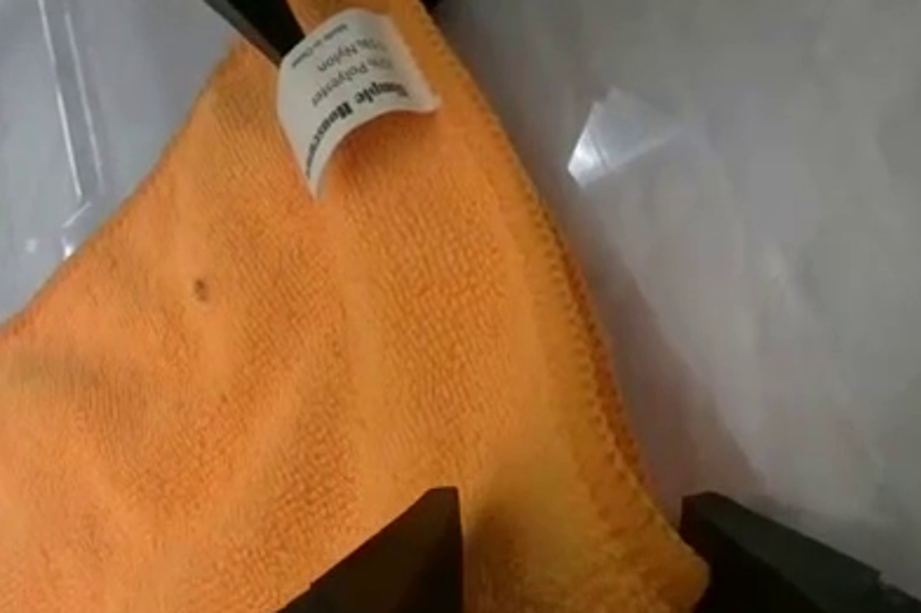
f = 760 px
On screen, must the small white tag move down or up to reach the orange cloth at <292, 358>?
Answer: down
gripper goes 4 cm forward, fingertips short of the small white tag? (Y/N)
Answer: N.
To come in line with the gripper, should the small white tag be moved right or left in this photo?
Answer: right
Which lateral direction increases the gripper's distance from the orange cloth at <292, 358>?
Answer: right
